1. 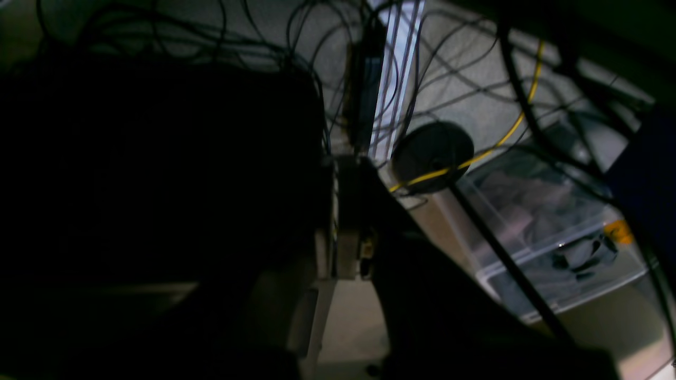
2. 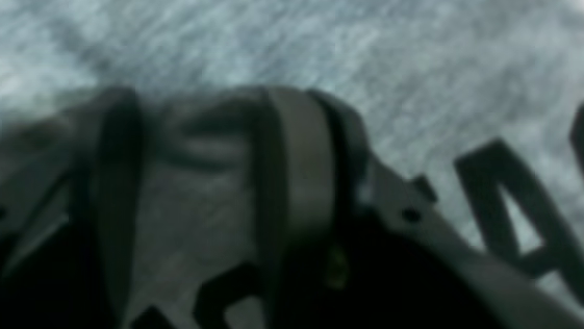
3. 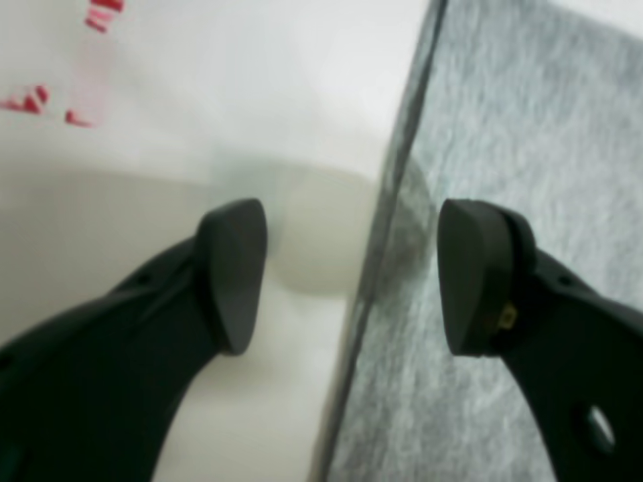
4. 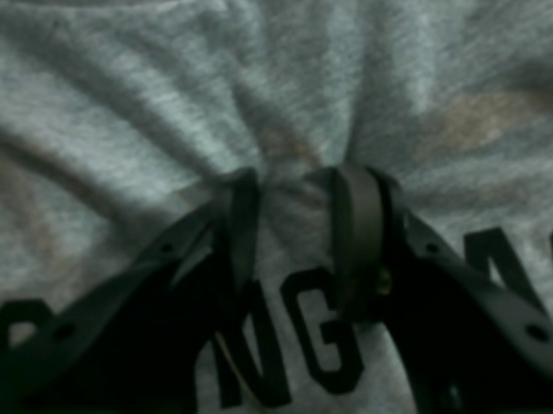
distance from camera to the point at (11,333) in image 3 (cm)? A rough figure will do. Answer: approx. 12 centimeters
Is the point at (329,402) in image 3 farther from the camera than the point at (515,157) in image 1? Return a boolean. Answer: false
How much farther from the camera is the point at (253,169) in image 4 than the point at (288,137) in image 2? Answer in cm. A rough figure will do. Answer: 2 centimeters
